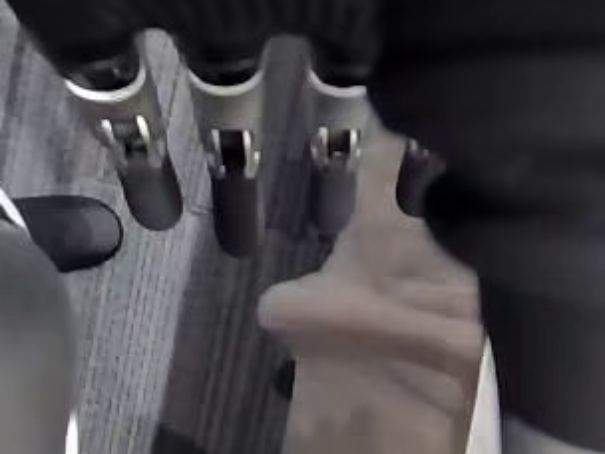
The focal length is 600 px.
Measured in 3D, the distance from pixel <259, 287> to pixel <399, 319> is 0.365 m.
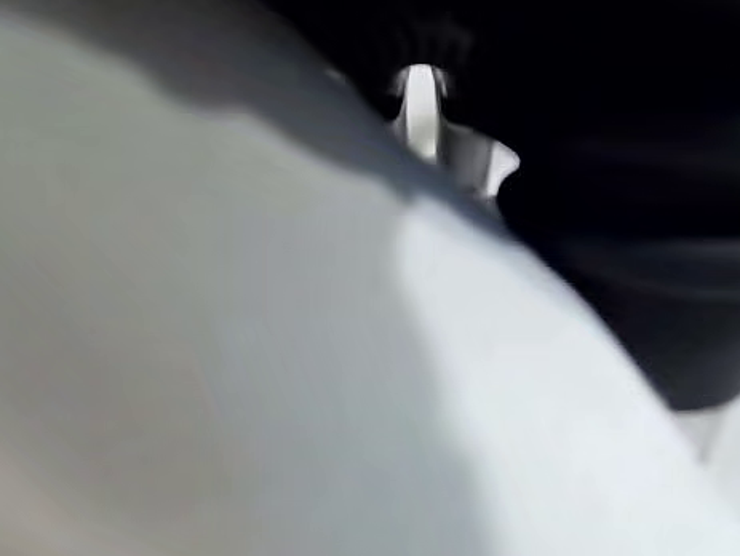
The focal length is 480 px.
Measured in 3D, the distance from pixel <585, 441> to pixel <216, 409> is 0.073 m.
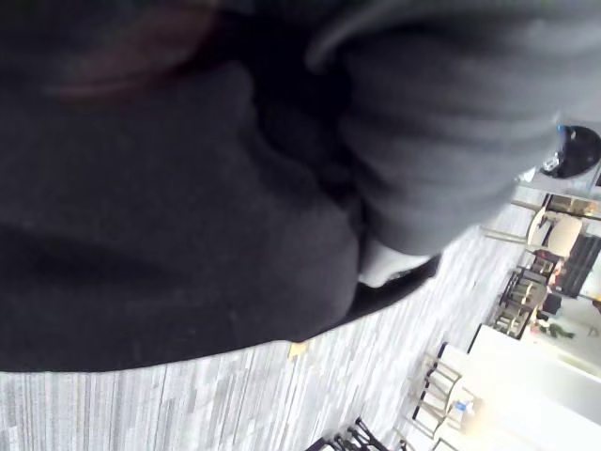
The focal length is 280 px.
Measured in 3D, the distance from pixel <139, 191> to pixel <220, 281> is 0.027 m.
